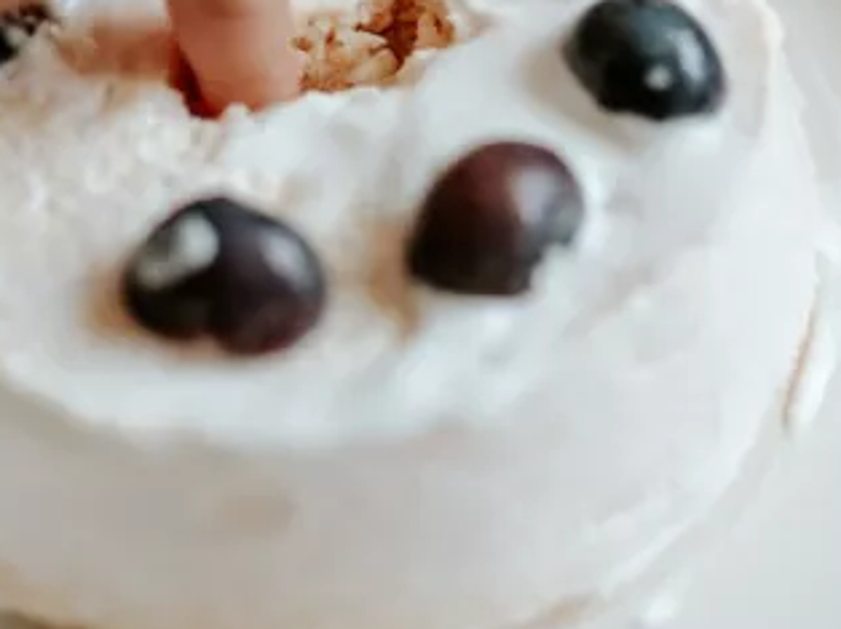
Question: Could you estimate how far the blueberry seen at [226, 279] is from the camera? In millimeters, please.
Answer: 306 millimeters

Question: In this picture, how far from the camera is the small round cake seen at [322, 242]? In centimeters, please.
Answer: 31.4 centimeters

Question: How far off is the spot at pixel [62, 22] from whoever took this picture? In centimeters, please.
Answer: 32.8 centimeters

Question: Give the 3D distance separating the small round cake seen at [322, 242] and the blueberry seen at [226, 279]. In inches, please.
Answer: 0.5 inches

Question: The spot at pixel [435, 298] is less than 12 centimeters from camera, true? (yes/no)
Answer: no

